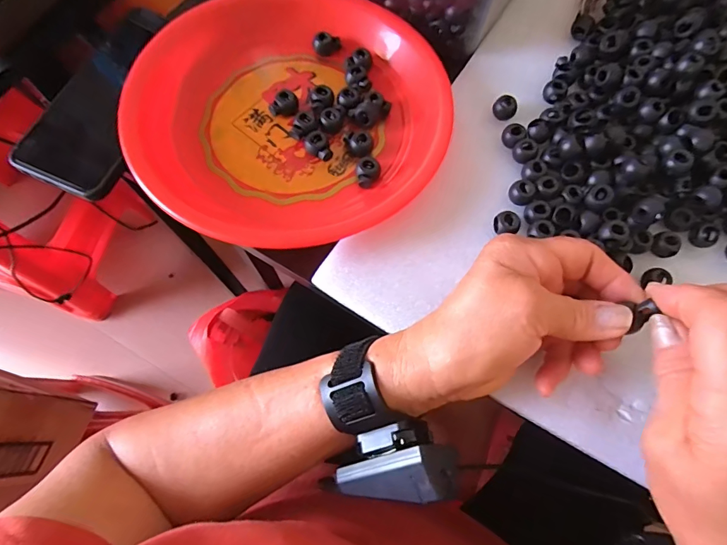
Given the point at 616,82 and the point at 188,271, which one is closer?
the point at 616,82

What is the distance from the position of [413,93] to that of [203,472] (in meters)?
0.306

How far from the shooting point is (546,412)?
255mm

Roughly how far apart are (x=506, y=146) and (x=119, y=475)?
34.3 centimetres

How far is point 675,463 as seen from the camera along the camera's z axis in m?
0.169

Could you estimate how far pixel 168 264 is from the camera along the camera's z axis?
1070 mm

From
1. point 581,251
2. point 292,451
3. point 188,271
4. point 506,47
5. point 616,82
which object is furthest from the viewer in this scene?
point 188,271

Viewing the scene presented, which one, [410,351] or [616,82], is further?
[616,82]

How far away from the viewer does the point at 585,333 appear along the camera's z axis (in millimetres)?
217

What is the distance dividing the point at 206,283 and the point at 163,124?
33.03 inches

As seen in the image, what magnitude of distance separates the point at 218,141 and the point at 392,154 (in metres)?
0.131

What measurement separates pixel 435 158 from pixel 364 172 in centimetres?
5.0

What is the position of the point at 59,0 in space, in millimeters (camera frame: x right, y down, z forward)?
(-256, -228, 377)

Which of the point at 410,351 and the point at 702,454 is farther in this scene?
the point at 410,351

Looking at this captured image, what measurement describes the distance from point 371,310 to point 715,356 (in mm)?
176

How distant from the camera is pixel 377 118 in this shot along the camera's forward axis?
328 mm

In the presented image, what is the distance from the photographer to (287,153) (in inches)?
12.66

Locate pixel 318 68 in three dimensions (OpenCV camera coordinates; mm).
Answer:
(-37, -165, 355)

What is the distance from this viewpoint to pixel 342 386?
23.4 centimetres

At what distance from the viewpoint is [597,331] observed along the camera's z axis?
0.710ft

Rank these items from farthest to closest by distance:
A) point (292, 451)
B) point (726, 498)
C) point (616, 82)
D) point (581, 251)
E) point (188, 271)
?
point (188, 271) → point (616, 82) → point (292, 451) → point (581, 251) → point (726, 498)

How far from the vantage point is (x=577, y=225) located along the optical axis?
286mm

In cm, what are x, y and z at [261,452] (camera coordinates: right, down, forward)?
(-6.2, 10.9, 25.2)
